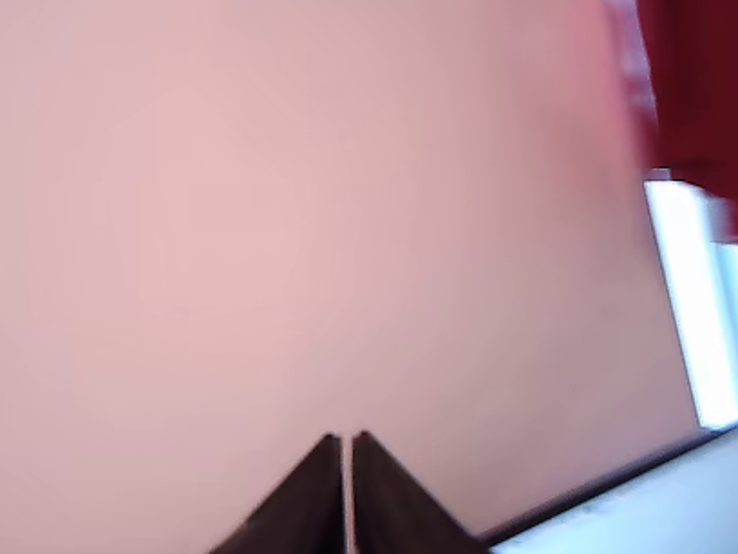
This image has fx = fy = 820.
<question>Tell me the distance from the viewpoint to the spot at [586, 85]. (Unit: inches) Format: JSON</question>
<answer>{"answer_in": 25.9}</answer>
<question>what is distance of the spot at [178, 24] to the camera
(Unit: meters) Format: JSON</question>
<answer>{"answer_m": 0.554}</answer>
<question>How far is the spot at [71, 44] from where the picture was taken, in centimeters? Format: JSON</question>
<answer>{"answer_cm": 52.5}</answer>
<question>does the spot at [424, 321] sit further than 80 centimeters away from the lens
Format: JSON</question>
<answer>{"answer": false}</answer>
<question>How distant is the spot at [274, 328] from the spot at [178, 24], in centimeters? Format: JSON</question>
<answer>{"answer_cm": 21.9}</answer>
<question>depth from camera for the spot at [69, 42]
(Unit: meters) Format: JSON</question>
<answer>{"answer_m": 0.525}</answer>
